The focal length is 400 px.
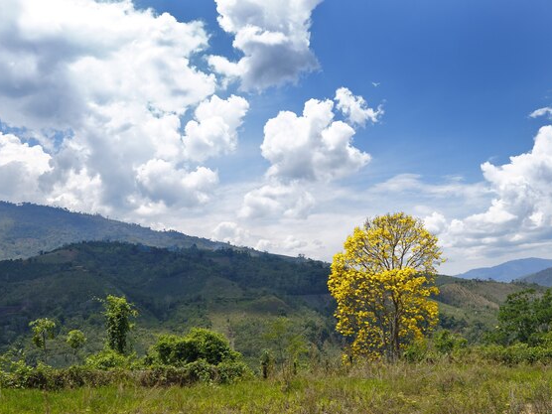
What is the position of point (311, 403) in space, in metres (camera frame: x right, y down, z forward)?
(0.82, 4.54, 9.19)

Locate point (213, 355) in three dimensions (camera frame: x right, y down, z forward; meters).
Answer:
(-6.05, 14.63, 39.27)

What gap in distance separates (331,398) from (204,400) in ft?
10.9

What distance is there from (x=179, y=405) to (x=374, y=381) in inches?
239

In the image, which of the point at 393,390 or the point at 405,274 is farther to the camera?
the point at 405,274

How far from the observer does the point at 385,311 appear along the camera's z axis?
24.8 meters

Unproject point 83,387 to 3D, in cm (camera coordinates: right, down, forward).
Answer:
(-586, 554, 1236)

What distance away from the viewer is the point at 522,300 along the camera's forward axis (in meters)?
66.4

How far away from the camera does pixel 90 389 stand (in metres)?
11.6

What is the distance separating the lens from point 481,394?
939cm

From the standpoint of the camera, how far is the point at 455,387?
10901 millimetres

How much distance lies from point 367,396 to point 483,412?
2.78 metres

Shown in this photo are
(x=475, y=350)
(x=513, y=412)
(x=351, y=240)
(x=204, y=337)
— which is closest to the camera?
(x=513, y=412)

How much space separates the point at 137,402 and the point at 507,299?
7301cm

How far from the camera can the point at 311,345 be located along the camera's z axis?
1502 cm

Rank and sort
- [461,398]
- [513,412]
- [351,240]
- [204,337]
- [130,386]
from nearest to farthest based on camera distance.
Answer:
[513,412] → [461,398] → [130,386] → [351,240] → [204,337]

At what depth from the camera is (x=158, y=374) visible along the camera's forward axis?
14060 mm

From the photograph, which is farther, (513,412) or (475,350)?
(475,350)

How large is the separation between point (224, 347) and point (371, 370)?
97.1 feet

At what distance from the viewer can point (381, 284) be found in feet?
78.5

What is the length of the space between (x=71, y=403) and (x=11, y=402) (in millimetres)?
1638

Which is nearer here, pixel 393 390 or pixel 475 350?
pixel 393 390

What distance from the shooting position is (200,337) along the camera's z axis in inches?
1613
